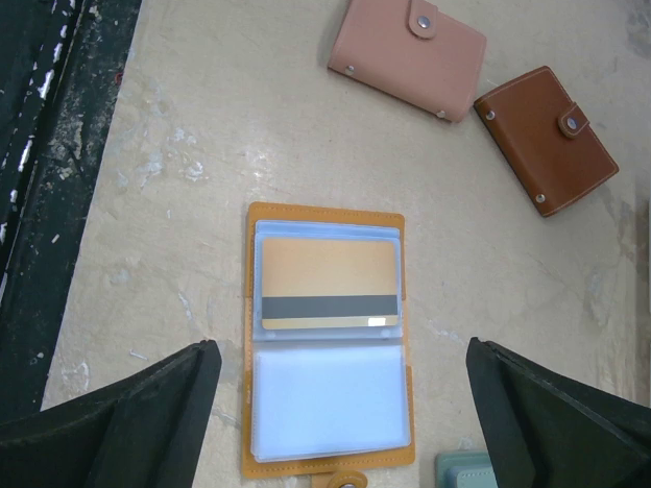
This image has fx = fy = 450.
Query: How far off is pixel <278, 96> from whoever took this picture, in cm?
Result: 31.0 centimeters
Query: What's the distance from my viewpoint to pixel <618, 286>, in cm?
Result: 34.6 centimeters
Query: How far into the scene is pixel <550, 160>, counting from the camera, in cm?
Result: 33.2 centimeters
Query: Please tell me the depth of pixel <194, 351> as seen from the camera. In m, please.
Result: 0.128 meters
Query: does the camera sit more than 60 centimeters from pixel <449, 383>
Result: No
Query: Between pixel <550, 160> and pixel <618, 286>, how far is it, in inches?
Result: 4.6 inches
